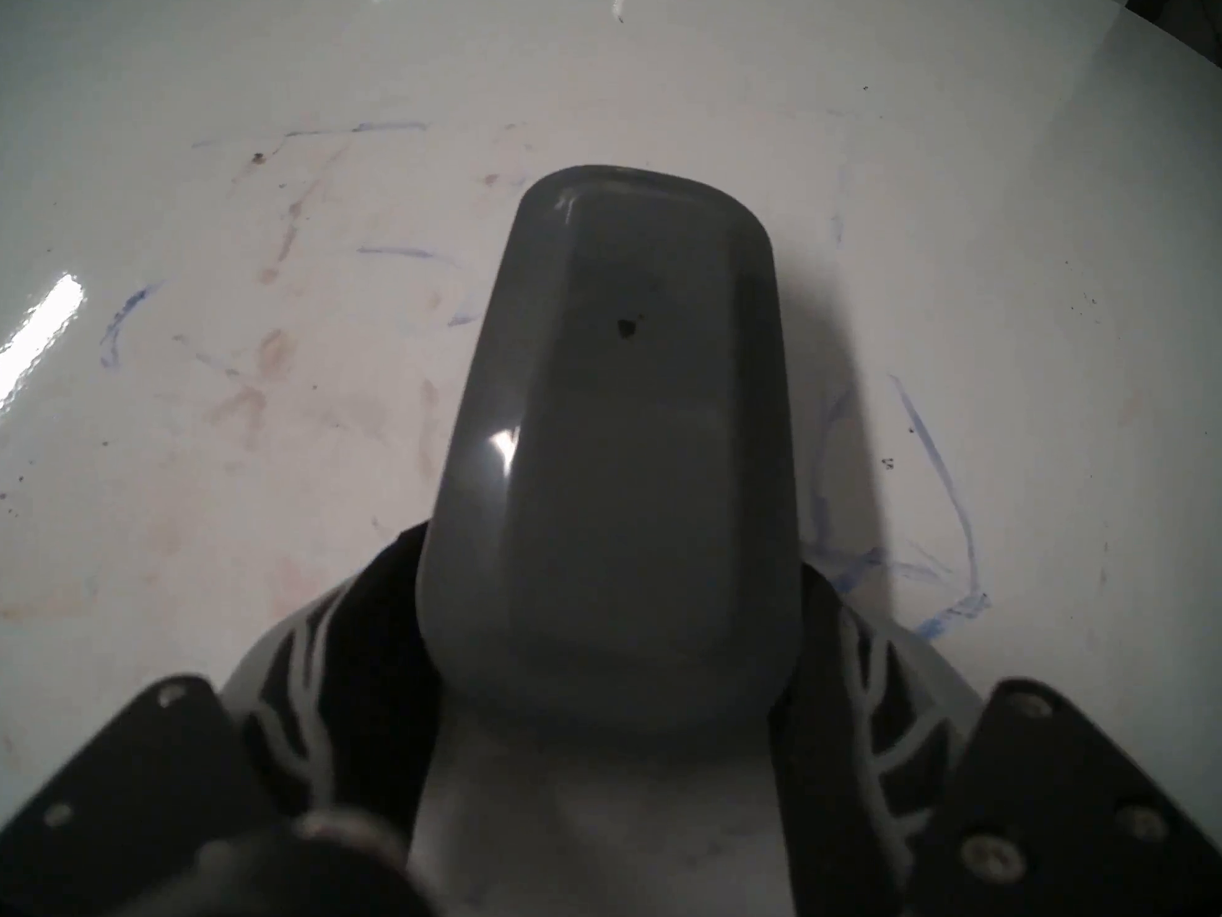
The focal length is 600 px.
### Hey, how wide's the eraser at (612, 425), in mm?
59 mm

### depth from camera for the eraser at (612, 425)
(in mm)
99 mm

